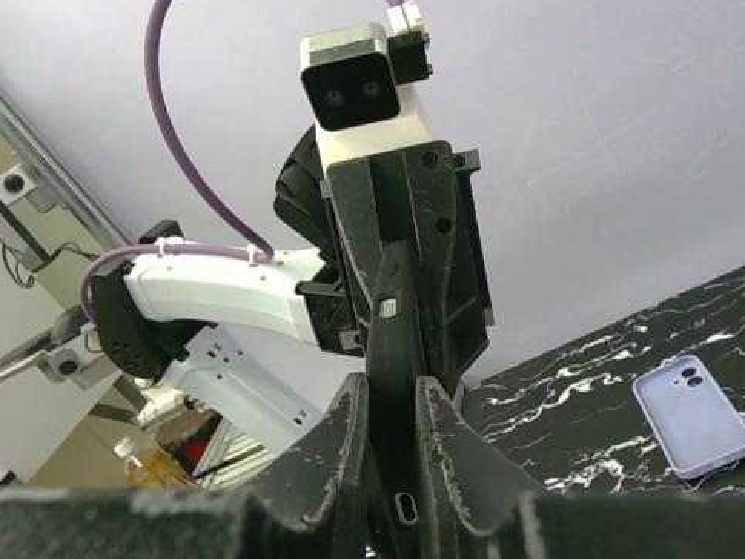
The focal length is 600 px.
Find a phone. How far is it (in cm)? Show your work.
Pixel: (704, 436)
Opposite edges: (655, 435), (726, 399)
Size in pixels = √((726 − 655)² + (435 − 399)²) = 80 px
True size ≈ 7.6 cm
Distance = focal length × true size ÷ size in pixels = 600 × 7.6 ÷ 80 = 57.0 cm
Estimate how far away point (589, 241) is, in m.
0.789
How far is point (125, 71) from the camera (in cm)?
74.9
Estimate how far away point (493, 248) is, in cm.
81.0
